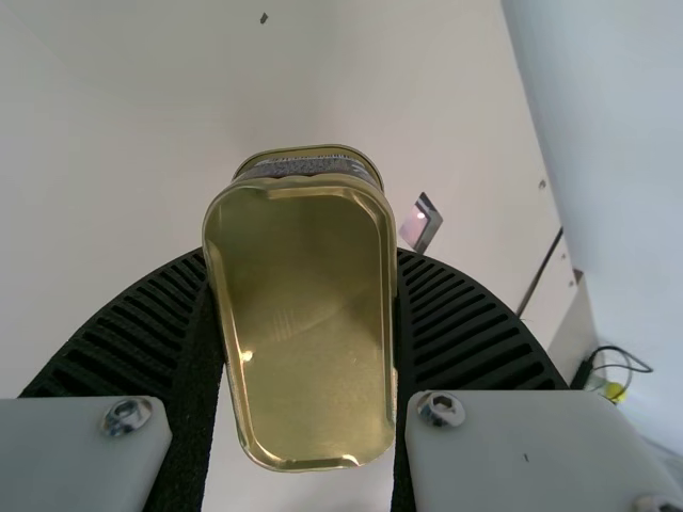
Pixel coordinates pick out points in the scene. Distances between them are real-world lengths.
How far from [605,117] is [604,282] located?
1.783ft

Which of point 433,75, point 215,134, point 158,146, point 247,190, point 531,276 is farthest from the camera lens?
point 531,276

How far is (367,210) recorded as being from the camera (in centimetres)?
10.1

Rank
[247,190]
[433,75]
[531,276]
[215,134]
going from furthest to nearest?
[531,276], [433,75], [215,134], [247,190]

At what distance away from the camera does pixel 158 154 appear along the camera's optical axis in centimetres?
24.1

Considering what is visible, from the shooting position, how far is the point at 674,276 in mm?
774

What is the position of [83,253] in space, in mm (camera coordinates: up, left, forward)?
(-2, 143, 229)

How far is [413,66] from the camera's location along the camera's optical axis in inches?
14.34

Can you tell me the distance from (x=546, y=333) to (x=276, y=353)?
36.27 inches

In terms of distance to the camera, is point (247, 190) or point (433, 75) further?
point (433, 75)

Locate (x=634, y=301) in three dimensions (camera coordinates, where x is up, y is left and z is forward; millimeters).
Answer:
(-118, -666, 938)

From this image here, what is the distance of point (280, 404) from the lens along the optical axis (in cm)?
11.8

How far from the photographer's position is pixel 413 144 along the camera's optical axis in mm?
398

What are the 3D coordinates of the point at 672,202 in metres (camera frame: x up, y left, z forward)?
(0.070, -0.487, 0.605)

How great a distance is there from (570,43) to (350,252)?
0.504m

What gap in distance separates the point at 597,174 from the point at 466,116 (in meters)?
0.328

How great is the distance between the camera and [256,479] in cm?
39.5

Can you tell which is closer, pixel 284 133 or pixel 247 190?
pixel 247 190

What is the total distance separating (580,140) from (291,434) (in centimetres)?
63.1

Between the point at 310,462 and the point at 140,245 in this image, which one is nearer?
the point at 310,462

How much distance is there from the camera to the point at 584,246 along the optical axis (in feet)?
2.802

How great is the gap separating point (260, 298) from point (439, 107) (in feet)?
1.166

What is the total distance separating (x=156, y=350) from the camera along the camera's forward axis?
88mm
